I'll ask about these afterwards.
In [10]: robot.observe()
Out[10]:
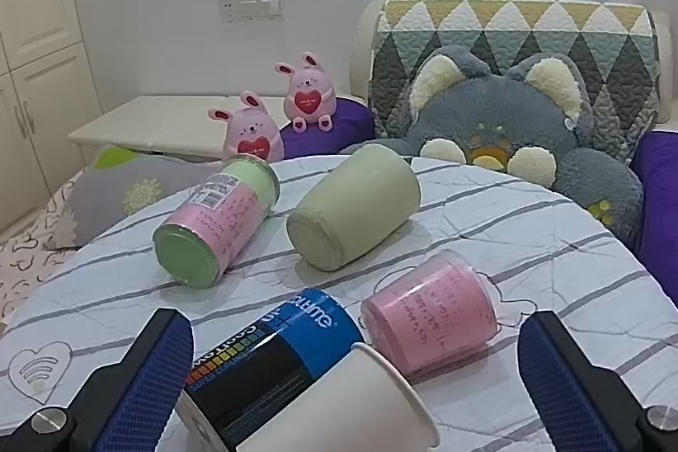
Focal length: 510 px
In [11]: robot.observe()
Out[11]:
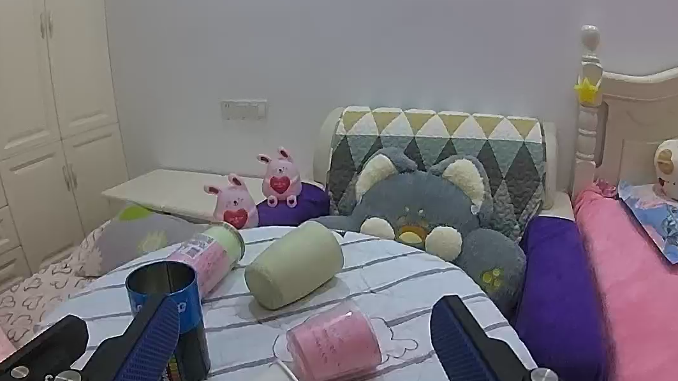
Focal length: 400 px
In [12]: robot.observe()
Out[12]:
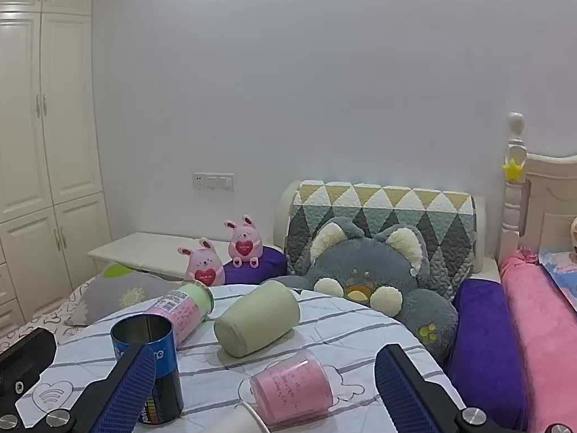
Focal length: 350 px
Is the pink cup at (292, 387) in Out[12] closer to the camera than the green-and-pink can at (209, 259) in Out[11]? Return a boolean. True
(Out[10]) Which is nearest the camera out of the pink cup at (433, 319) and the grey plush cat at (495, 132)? pink cup
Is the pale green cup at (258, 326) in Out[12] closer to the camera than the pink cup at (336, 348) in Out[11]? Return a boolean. False
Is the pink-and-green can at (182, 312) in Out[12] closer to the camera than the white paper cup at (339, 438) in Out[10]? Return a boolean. False
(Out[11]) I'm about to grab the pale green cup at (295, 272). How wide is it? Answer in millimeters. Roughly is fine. 73
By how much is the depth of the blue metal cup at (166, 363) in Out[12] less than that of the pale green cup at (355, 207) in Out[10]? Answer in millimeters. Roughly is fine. 91
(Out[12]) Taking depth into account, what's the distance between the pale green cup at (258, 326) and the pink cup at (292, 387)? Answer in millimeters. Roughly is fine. 129
